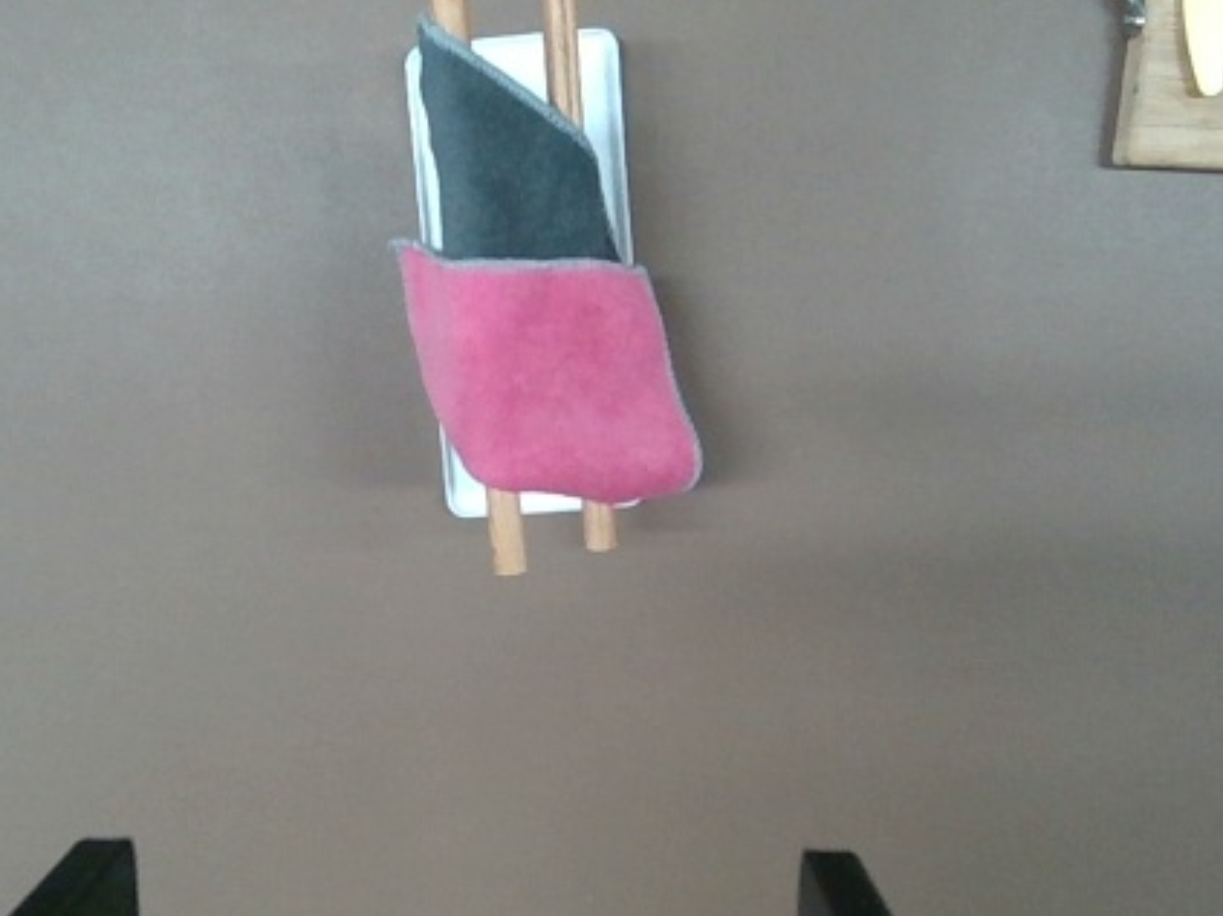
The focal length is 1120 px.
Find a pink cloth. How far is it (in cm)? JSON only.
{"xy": [542, 353], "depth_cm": 46.7}
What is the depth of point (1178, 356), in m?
0.58
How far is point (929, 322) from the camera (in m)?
0.58
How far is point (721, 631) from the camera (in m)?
0.61
